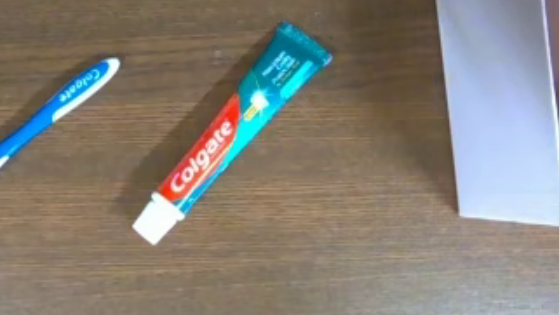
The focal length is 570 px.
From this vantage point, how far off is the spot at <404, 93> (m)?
0.342 m
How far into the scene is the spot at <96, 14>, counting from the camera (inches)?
12.2 in
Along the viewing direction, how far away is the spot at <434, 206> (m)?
0.342 m
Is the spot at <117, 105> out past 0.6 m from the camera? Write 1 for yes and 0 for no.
0
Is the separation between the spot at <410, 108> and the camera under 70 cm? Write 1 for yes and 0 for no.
1
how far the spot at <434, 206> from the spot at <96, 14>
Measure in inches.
8.8 in
